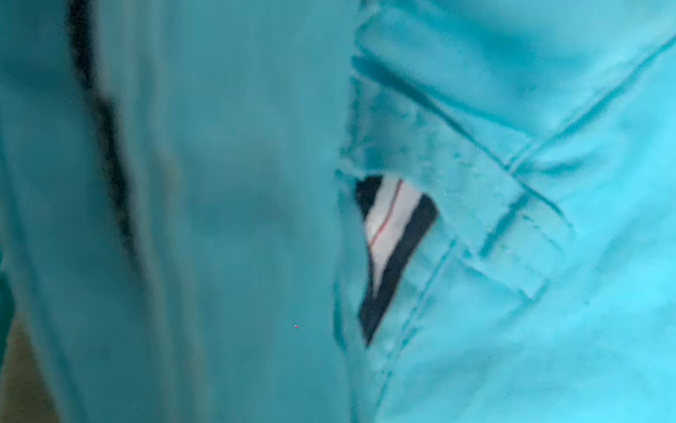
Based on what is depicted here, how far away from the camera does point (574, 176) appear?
10.4 centimetres

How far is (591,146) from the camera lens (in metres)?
0.10

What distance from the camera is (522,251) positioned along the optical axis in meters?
0.11

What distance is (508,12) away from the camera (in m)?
0.09

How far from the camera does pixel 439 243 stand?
0.349 ft

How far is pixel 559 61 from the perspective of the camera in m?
0.09

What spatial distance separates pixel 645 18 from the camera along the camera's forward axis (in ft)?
0.30

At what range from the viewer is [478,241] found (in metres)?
0.11
